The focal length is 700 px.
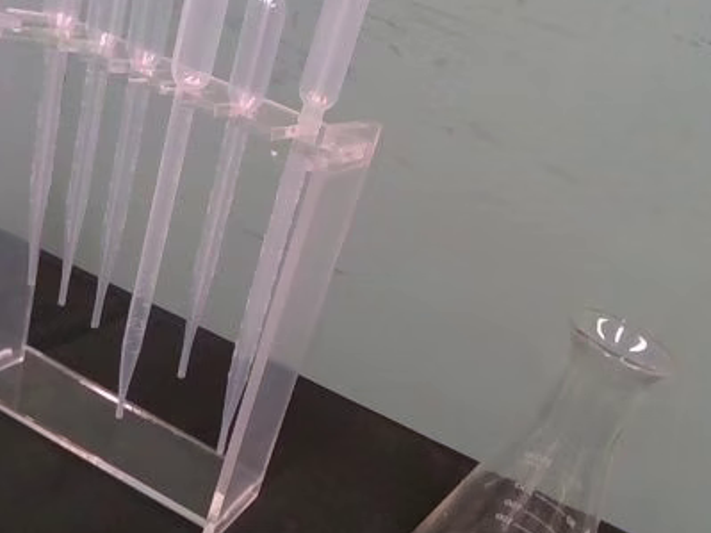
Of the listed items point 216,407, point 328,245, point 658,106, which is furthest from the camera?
point 658,106

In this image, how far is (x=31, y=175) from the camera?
1.041 ft

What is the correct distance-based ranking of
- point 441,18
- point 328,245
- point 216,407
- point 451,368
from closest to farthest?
point 328,245
point 216,407
point 441,18
point 451,368

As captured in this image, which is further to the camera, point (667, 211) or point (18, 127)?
point (667, 211)

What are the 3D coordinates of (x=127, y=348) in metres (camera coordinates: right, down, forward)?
(-0.099, 0.036, 0.305)

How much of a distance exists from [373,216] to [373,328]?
11.4 cm

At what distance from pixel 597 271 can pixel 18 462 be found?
1.594 feet

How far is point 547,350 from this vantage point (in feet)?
2.139

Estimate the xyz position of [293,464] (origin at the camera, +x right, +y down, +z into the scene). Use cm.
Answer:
(-3.3, 10.6, 36.9)

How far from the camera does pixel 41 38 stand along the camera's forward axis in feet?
0.932

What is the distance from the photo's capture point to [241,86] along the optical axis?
256 mm

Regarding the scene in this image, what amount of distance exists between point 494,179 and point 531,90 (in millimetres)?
81

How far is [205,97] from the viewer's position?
0.262 meters

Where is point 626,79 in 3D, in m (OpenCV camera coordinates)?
(0.220, -0.151, 0.578)

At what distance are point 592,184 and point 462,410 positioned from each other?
0.832ft

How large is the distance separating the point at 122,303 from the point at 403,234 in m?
0.296

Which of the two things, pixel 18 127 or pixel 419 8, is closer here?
pixel 18 127

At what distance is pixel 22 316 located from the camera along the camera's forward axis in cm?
35.9

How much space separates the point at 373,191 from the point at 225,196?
1.373 ft

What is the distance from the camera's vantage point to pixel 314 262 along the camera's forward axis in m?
0.277

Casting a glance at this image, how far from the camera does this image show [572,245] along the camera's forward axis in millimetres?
622

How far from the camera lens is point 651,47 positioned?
568 millimetres

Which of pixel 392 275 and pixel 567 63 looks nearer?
pixel 567 63
